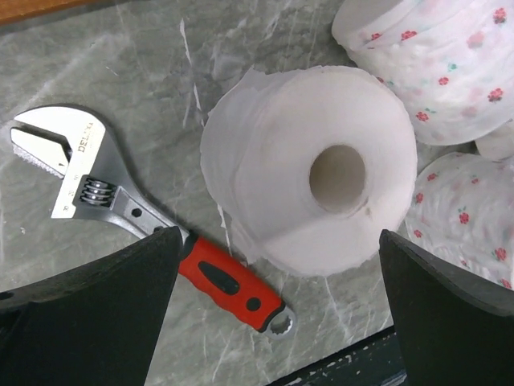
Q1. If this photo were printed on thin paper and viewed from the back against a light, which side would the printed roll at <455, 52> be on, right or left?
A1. Left

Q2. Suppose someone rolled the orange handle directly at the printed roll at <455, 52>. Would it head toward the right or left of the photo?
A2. Right

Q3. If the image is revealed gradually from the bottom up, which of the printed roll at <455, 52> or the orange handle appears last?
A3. The printed roll

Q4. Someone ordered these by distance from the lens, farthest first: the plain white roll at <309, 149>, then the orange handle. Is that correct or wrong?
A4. Wrong

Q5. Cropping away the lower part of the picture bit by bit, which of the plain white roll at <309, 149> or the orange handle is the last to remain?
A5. The plain white roll

